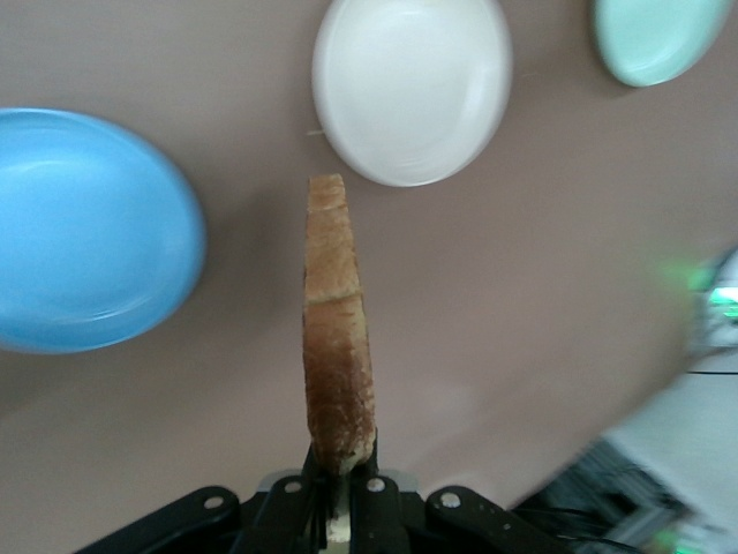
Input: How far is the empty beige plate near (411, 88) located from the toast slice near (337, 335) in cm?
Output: As the crow flies, the empty beige plate to the toast slice is 39 centimetres.
